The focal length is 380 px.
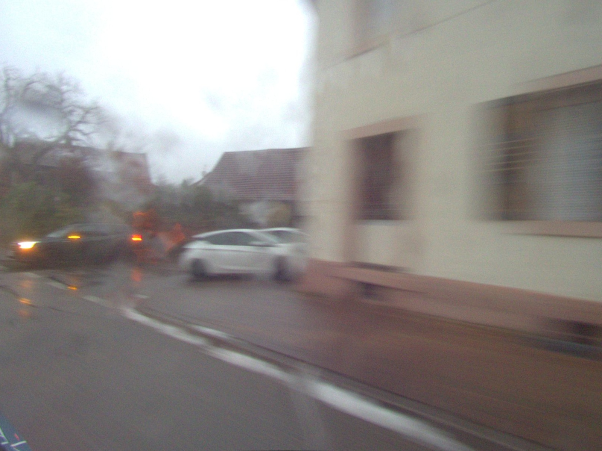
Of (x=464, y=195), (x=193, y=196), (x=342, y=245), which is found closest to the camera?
(x=464, y=195)

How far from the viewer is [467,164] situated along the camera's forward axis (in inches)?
210

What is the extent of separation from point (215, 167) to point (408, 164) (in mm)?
37062

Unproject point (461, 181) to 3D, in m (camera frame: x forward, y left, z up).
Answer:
(5.39, -2.26, 0.60)

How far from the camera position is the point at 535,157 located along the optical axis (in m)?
4.68

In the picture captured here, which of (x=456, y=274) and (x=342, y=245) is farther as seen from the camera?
(x=342, y=245)

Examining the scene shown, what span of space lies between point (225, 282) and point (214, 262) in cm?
64

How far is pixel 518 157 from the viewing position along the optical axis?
480 cm

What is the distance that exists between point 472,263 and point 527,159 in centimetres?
147

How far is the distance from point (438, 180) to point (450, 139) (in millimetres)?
600

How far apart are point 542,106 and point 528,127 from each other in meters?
0.27

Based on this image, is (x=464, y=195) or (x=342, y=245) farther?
(x=342, y=245)

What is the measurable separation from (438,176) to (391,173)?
0.96 metres

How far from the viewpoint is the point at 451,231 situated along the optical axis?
5502mm

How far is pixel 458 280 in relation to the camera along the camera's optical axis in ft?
17.6

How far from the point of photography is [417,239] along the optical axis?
5899 millimetres

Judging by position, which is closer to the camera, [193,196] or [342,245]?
[342,245]

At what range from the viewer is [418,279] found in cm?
582

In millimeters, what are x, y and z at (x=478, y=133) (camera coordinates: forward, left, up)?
(5224, -2414, 1218)

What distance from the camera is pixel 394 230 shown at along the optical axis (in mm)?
6465

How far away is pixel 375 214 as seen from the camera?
675cm

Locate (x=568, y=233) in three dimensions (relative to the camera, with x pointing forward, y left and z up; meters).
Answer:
(4.43, -3.06, -0.10)

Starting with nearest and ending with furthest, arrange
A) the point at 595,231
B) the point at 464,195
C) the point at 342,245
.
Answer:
1. the point at 595,231
2. the point at 464,195
3. the point at 342,245
